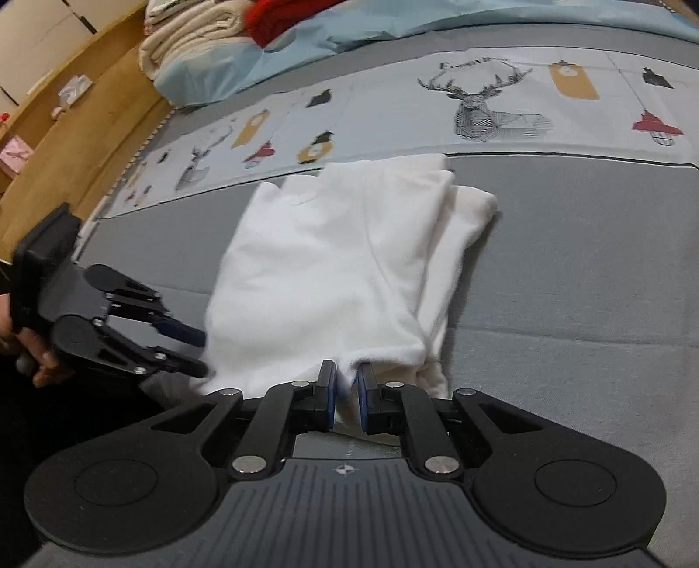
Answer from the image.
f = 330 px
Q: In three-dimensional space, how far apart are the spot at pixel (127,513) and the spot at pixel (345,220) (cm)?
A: Approx. 26.6cm.
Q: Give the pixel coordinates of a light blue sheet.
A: (349,31)
